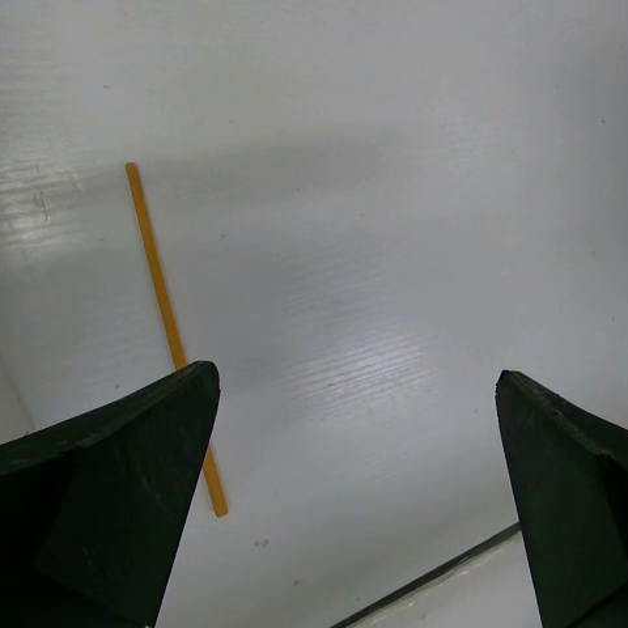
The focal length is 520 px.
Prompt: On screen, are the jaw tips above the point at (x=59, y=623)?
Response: Yes

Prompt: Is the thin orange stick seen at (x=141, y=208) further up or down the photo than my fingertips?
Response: Up

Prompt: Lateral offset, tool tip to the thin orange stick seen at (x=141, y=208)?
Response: Left: 10.3 cm

